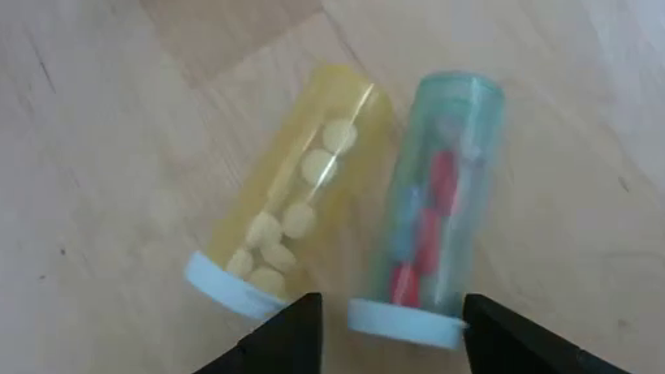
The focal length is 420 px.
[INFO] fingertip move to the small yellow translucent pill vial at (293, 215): left by 3 centimetres / up by 2 centimetres / forward by 2 centimetres
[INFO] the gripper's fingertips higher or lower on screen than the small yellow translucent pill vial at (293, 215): lower
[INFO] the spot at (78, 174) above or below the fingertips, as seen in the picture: above
